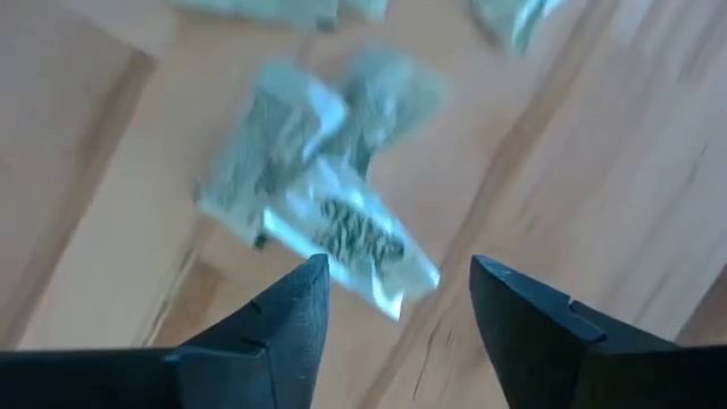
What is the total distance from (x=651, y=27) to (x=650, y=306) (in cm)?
10.3

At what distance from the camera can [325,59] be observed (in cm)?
12.9

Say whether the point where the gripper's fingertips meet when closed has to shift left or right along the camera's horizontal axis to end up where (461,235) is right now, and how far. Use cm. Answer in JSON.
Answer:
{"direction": "right", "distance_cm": 2.4}

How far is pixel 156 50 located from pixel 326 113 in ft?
0.215

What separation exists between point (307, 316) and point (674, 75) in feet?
0.495

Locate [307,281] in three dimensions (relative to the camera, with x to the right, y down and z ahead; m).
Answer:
(-0.014, 0.018, 0.087)

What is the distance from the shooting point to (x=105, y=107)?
0.130m

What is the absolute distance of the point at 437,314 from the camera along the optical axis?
0.140 metres

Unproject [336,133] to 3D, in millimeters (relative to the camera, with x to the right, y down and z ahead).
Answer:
(-10, -24, 122)

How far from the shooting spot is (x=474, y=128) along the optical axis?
132mm

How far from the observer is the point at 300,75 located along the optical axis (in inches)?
4.97

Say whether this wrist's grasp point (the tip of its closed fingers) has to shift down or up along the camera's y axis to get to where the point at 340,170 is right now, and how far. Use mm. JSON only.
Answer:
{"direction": "up", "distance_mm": 30}

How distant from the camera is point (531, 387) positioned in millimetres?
75

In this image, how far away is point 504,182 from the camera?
135mm

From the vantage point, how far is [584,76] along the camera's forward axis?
131 mm

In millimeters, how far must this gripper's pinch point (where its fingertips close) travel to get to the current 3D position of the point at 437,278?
31

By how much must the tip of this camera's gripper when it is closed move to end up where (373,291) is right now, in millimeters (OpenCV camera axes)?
(-9, 11, 20)

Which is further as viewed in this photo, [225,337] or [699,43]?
[699,43]

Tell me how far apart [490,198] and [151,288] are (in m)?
0.130

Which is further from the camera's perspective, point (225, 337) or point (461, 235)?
point (461, 235)

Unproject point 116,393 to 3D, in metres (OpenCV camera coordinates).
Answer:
(-0.025, 0.019, 0.036)

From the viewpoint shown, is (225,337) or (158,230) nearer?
(225,337)

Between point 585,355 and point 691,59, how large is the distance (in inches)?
5.22

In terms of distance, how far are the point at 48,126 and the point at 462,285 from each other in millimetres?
161

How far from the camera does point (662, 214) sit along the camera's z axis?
5.38 inches
